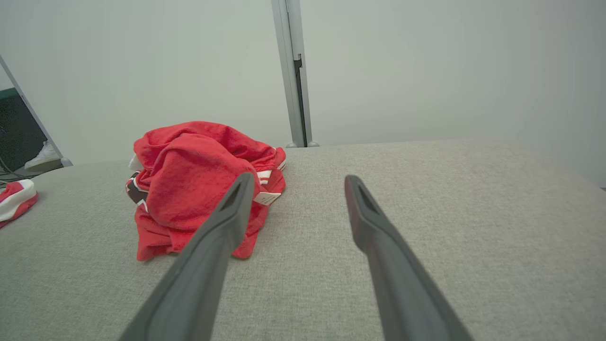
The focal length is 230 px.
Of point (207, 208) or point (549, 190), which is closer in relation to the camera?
point (207, 208)

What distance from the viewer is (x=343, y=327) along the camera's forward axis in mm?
163

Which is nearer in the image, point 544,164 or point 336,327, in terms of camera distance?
point 336,327

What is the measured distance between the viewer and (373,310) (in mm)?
170

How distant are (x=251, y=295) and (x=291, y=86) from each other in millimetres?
561

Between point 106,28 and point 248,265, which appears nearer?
point 248,265

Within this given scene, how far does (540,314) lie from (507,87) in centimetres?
61.0

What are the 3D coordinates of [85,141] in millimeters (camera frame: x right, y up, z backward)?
(-810, 100, -839)

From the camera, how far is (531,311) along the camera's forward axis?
0.505 feet

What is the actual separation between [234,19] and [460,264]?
2.178 feet

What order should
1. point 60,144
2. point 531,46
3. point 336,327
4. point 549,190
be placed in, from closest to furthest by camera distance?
point 336,327 → point 549,190 → point 531,46 → point 60,144

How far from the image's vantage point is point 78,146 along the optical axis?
85.4 centimetres

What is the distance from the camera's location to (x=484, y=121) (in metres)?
0.606

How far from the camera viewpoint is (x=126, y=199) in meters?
0.332

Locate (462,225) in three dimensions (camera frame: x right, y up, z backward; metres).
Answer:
(0.159, -0.057, -0.227)

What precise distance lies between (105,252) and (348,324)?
0.861ft

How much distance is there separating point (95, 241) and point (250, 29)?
549 mm

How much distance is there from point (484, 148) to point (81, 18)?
102.1cm

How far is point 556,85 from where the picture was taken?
533 mm

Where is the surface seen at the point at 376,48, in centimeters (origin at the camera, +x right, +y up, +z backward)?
(18.1, 29.2, -56.0)

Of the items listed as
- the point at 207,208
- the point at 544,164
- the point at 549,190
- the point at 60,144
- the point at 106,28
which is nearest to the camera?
the point at 207,208

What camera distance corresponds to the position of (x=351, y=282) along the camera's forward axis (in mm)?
189

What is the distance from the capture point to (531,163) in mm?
307
